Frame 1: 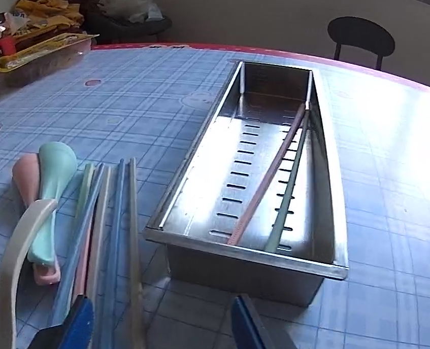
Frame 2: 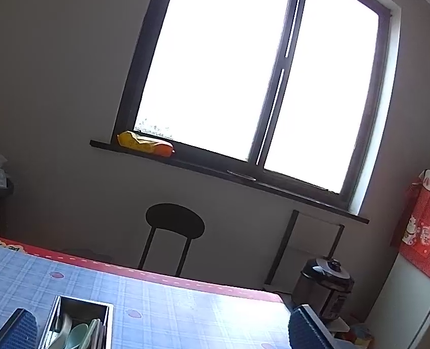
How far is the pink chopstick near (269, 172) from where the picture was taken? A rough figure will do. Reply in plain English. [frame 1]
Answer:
I'd estimate 242 millimetres.
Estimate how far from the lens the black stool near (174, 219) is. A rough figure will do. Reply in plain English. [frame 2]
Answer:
Looks like 1246 millimetres.
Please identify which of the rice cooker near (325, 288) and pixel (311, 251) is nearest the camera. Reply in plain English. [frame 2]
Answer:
The rice cooker near (325, 288), I think.
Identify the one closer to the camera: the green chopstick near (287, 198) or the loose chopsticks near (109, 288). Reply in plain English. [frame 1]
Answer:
The loose chopsticks, it seems.
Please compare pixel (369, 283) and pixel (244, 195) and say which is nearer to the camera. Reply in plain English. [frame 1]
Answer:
Pixel (369, 283) sits closer.
